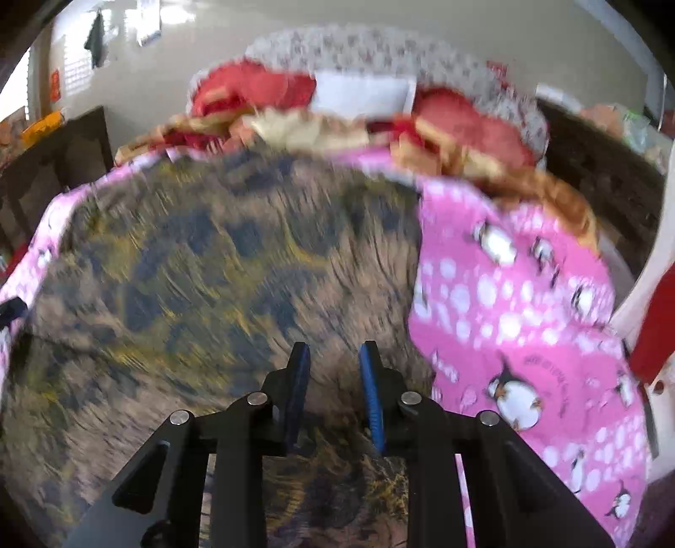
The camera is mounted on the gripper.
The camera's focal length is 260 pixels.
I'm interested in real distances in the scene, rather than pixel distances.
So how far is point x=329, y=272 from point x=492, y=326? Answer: Roughly 0.124 metres
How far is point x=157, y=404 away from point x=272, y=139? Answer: Roughly 0.274 metres
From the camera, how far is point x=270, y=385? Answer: Roughly 0.086 metres
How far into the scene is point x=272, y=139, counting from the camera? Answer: Roughly 0.255 metres
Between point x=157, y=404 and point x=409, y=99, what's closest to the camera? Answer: Point x=157, y=404
